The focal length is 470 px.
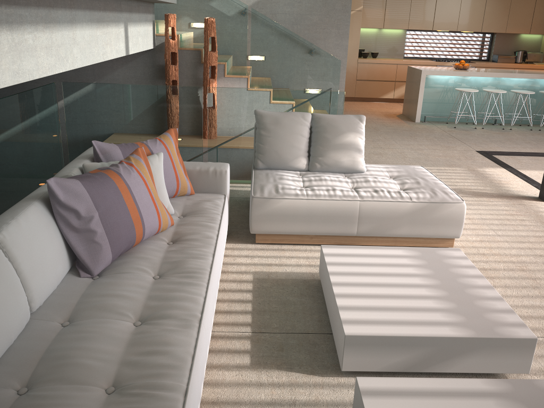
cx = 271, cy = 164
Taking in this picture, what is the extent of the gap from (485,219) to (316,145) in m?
1.65

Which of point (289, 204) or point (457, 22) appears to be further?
point (457, 22)

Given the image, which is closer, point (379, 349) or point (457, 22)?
point (379, 349)

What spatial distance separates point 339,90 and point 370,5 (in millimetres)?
2849

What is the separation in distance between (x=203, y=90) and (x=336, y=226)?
3723 millimetres

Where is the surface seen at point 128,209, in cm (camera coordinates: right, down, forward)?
(-74, 23, 243)

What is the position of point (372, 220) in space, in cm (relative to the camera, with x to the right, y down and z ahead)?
(73, 41, 343)

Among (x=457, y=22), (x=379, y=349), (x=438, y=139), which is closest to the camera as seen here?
(x=379, y=349)

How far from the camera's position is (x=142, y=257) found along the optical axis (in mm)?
2438

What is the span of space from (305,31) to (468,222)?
4.67 m

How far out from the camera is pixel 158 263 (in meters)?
2.41

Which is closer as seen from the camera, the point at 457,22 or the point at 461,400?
the point at 461,400

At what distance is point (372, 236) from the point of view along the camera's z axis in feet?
11.4

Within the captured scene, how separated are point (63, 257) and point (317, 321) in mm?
1387

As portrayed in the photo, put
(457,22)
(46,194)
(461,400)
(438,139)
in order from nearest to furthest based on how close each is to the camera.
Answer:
(461,400)
(46,194)
(438,139)
(457,22)

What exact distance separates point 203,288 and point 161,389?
63 cm

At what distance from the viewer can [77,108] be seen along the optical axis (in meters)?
4.54

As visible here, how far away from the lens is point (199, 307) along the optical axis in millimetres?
2056

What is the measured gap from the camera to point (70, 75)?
644 cm

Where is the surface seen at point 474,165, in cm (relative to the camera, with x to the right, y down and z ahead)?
(248, 1, 576)

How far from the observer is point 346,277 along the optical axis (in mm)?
2636

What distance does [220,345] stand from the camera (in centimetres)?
242

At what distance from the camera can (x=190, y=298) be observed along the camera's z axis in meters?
2.10
